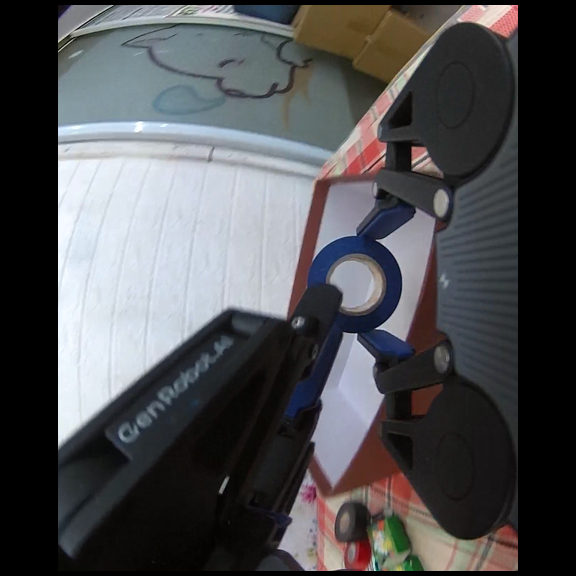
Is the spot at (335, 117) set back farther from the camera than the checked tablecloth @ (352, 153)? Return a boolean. True
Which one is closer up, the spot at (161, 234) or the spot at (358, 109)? The spot at (161, 234).
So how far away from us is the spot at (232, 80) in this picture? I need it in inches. About 24.9 in.
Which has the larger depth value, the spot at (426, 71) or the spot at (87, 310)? The spot at (87, 310).
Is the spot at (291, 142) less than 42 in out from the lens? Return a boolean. True
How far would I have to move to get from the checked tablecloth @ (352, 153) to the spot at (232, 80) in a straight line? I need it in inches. About 22.0 in.
